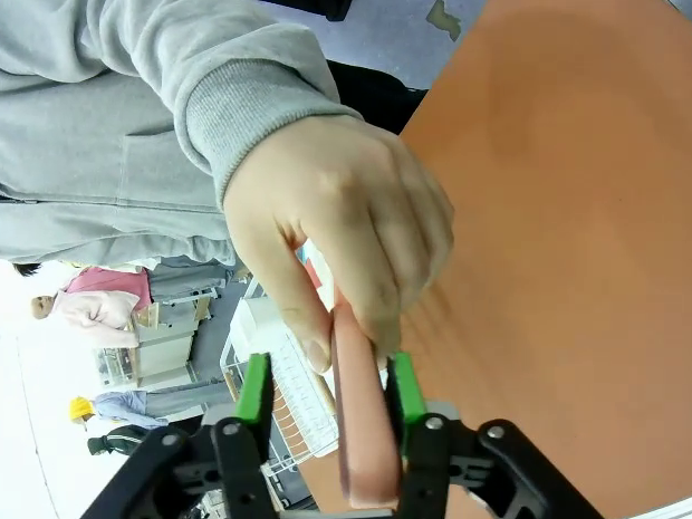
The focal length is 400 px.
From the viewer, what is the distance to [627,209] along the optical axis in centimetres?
32.0

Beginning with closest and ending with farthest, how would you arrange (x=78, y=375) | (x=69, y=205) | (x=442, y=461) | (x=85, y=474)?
(x=442, y=461) < (x=69, y=205) < (x=85, y=474) < (x=78, y=375)

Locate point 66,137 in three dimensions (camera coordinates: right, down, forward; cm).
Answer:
(-34.0, -15.0, 39.6)

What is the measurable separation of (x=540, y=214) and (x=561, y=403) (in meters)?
0.22

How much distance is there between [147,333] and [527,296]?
4.80 m

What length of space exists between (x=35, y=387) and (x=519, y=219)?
208.61 inches

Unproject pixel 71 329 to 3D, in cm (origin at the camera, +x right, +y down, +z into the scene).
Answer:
(-181.4, 45.8, 223.4)

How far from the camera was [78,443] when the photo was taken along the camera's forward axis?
358.6 cm

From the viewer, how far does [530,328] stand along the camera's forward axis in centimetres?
43.0

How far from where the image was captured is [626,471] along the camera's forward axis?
0.33m

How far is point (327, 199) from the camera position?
0.595ft

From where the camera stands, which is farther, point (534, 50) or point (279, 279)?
point (534, 50)

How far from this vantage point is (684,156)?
0.26 meters

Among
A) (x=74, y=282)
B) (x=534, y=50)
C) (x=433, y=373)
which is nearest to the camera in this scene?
(x=534, y=50)

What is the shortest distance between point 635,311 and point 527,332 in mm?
137

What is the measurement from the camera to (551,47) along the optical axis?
0.35m

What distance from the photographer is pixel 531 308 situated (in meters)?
0.43

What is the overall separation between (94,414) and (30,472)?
1401 mm

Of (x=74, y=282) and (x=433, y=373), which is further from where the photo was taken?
(x=74, y=282)

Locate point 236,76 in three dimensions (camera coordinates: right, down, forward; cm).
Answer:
(-6.6, -11.0, 22.1)

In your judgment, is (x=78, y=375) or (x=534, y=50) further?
(x=78, y=375)

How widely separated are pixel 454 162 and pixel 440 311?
20.3cm

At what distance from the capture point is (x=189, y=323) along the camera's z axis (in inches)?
174.22
